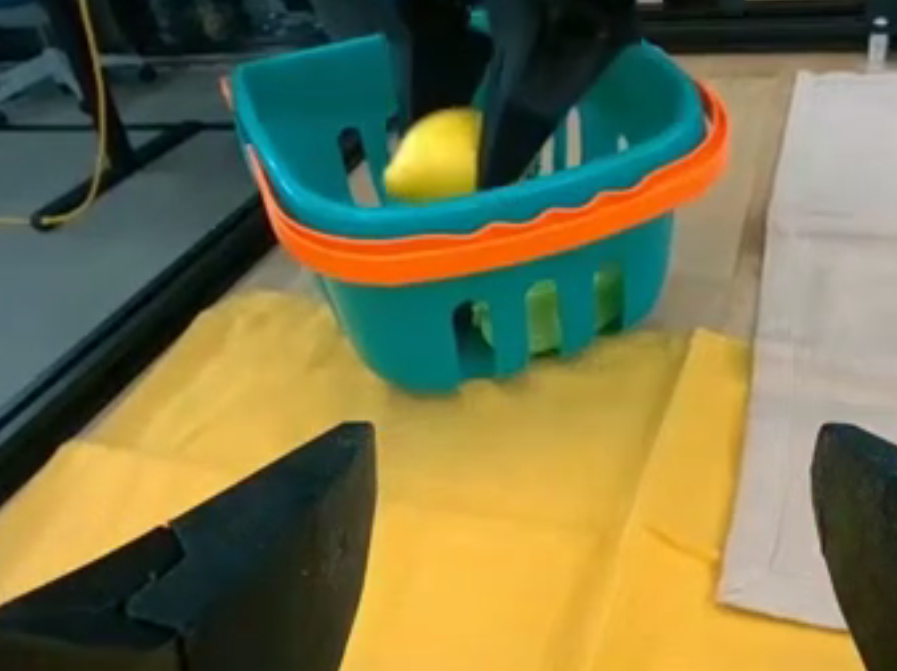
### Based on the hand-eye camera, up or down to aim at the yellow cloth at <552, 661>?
Down.

